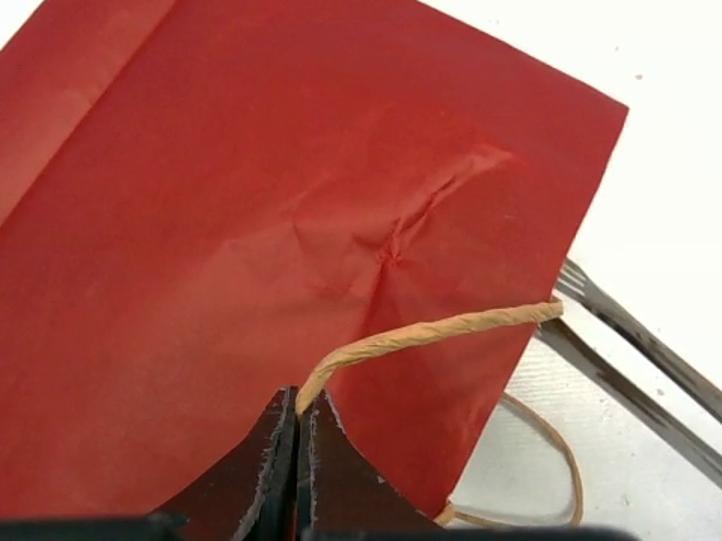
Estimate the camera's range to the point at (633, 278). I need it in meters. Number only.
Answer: 0.371
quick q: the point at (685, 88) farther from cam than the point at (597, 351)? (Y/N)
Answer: Y.
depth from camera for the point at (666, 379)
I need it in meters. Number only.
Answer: 0.351
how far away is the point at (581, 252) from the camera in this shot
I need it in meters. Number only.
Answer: 0.374
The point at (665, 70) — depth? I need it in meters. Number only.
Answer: 0.426
